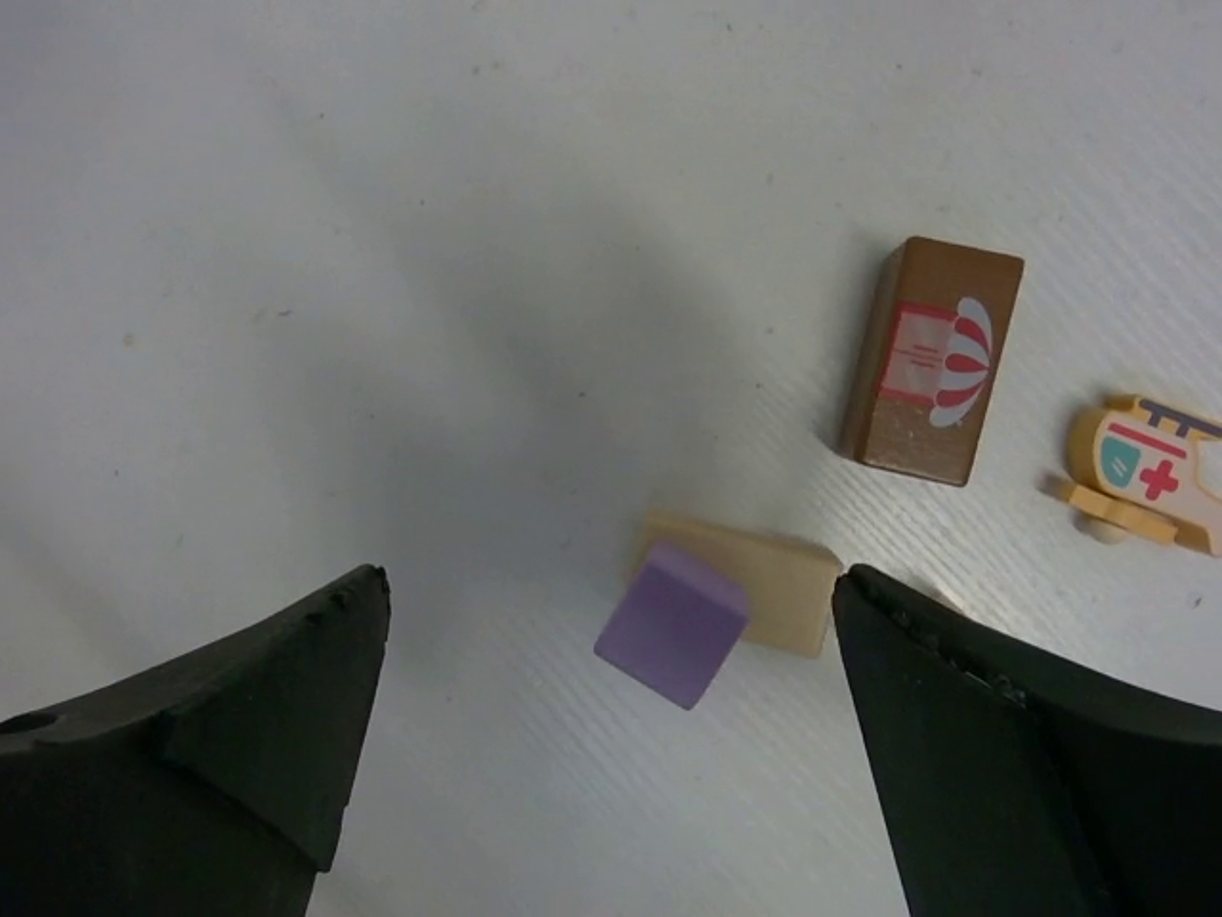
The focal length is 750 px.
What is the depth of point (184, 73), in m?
0.236
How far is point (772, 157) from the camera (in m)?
0.218
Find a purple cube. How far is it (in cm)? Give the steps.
Location: (676, 625)
Opposite edges: (627, 594), (726, 656)
Size in the image = sqrt((726 - 627)**2 + (656 - 594)**2) = 117 px
Physical size ~ 2.9 cm
Distance = focal length * physical size / size in the image = 750 * 2.9 / 117 = 18.6 cm
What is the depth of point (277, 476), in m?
0.243
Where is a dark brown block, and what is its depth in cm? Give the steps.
Location: (944, 300)
Opposite edges: (900, 471), (958, 247)
Size in the image = sqrt((958 - 900)**2 + (471 - 247)**2) = 231 px
Physical size ~ 5.8 cm
Distance = focal length * physical size / size in the image = 750 * 5.8 / 231 = 18.8 cm
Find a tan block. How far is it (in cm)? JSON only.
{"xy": [787, 574], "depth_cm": 22.1}
